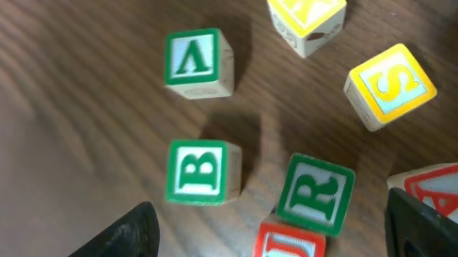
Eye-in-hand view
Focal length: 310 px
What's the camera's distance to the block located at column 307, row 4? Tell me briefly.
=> Roughly 0.155 metres.
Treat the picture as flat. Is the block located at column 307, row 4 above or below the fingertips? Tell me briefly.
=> In the picture, the block located at column 307, row 4 is above the fingertips.
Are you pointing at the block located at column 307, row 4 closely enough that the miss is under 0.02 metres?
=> no
